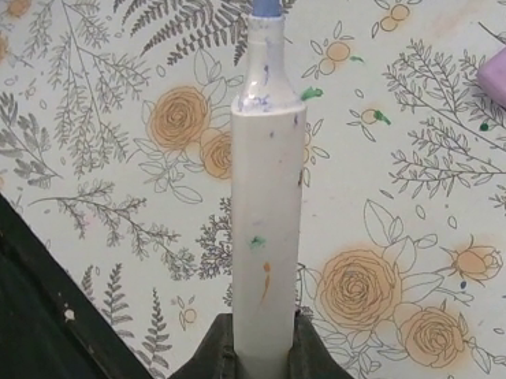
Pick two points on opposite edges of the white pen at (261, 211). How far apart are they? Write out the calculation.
Physical span ≈ 1.3 cm
Opposite edges: (233, 211), (300, 211)
Span in pixels = 300 - 233 = 67 px
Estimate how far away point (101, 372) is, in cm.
30.4
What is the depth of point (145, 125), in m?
0.321
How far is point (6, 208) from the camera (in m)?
0.351
